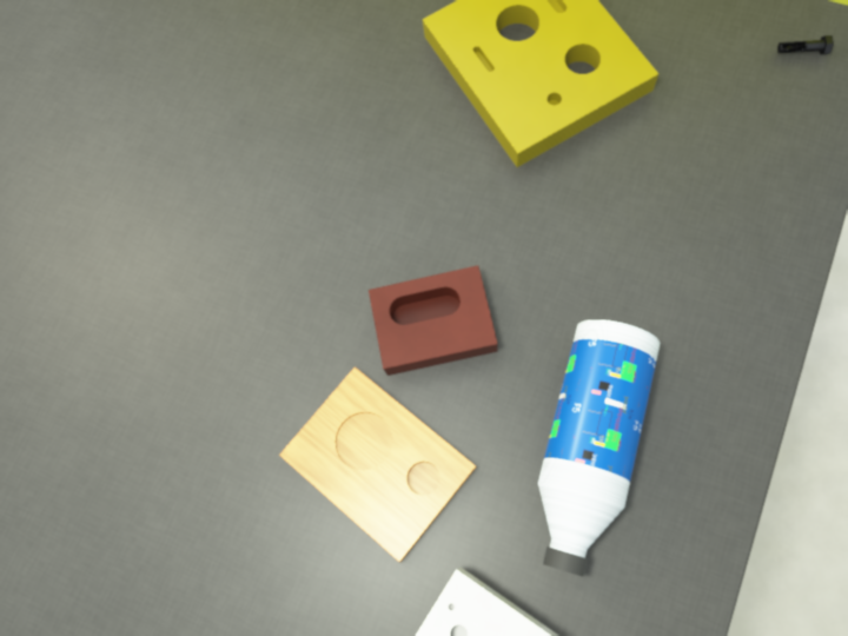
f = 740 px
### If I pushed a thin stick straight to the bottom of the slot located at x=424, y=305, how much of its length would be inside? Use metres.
~0.023 m.

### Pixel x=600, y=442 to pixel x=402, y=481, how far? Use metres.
~0.160 m.

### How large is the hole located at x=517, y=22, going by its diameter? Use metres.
~0.040 m.

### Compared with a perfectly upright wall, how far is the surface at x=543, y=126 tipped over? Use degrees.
~90 deg.

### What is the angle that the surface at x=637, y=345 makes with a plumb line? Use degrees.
~66 deg.

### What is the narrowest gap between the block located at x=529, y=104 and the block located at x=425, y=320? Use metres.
~0.109 m.

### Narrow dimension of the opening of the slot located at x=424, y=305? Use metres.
~0.025 m.

